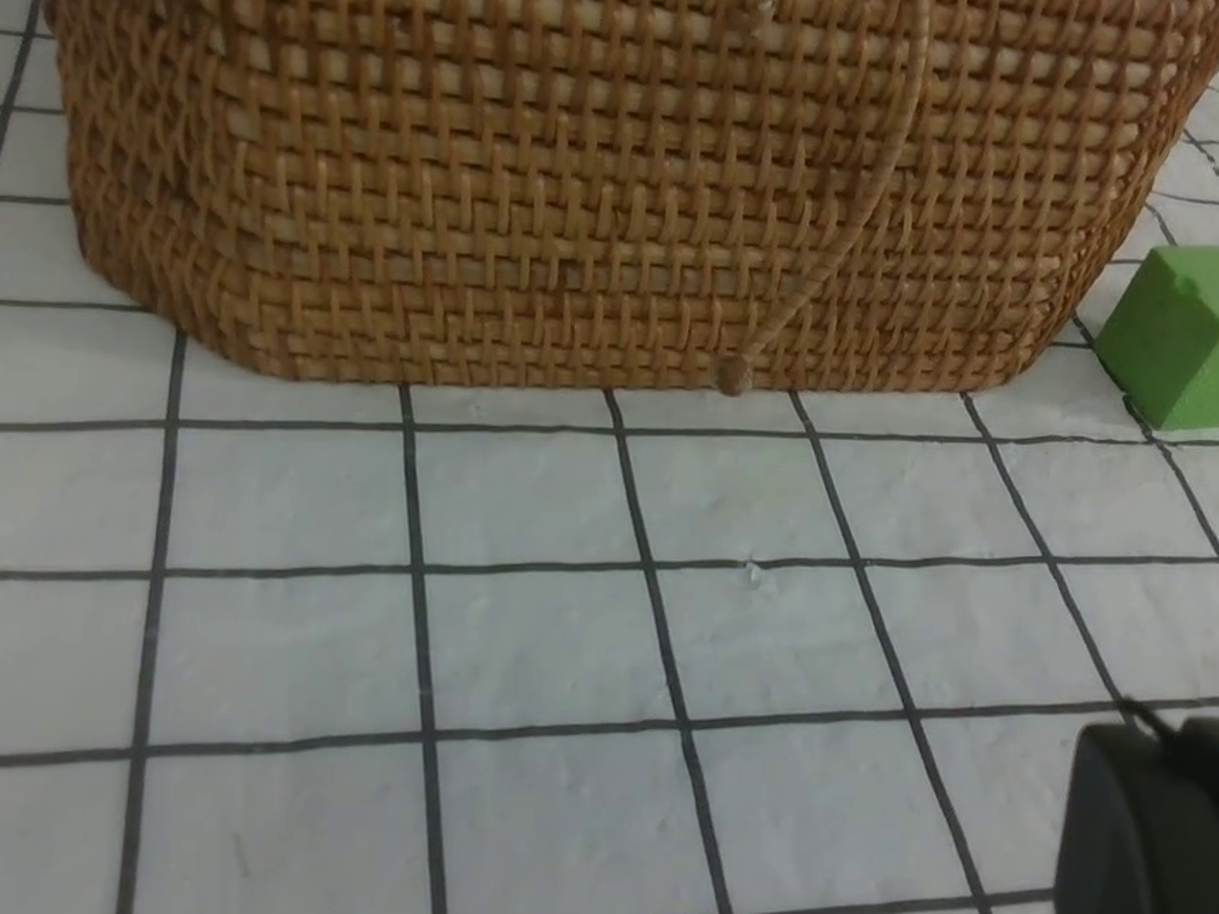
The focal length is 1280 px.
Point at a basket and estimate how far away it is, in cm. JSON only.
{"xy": [622, 180], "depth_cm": 27.4}
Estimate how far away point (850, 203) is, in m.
0.287
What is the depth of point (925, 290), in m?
0.313
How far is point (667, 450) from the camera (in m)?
0.316
